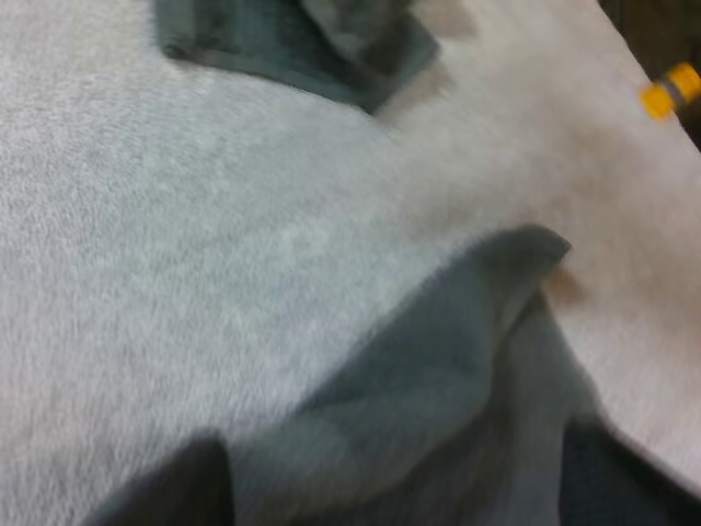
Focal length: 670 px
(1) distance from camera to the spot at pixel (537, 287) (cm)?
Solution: It's roughly 36.2 centimeters from the lens.
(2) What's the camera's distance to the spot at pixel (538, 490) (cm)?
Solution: 30.3 centimeters or so.
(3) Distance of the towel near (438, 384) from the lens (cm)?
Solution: 29.5 centimeters, roughly.
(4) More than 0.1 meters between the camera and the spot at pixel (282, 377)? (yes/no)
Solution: yes
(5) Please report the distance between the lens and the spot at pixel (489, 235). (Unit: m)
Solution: I'd estimate 0.358 meters.
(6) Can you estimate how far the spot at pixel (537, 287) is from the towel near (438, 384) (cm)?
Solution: Close to 10.0 centimeters.
